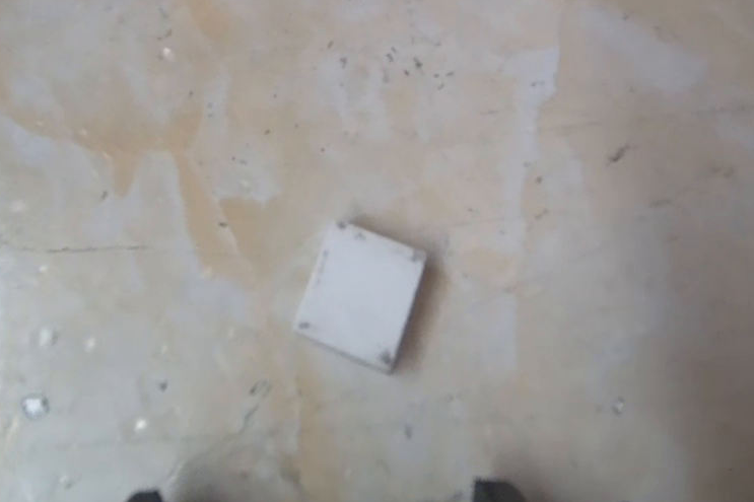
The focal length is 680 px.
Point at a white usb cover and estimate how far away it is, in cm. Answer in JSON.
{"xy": [359, 296], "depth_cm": 11.1}
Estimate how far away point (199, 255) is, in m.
0.114
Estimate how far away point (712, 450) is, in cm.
10.4
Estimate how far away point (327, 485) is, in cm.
10.2
